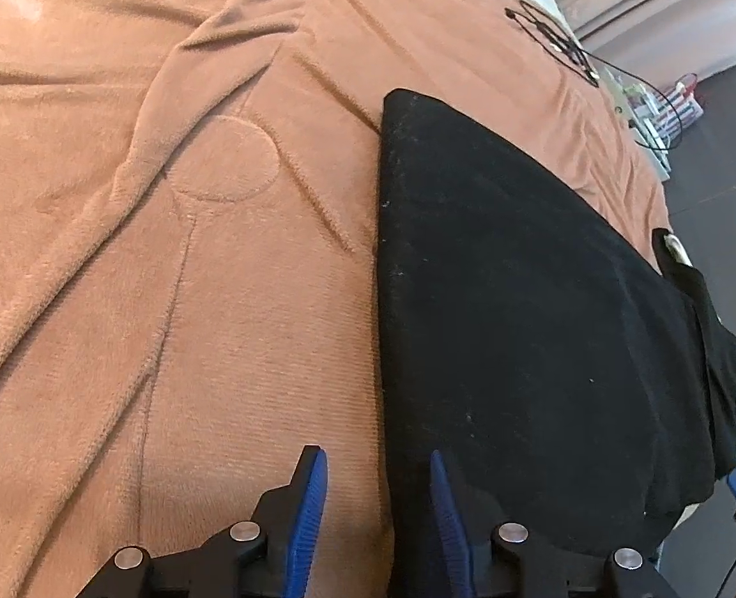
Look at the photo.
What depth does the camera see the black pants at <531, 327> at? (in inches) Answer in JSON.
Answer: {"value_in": 7.5}
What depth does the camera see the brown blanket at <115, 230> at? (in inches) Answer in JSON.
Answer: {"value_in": 4.6}
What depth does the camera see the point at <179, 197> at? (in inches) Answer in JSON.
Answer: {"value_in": 5.2}
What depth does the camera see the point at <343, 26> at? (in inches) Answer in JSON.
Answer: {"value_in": 9.1}
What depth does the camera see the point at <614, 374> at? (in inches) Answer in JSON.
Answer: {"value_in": 8.7}
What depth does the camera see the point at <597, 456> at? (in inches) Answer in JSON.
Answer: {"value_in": 7.4}
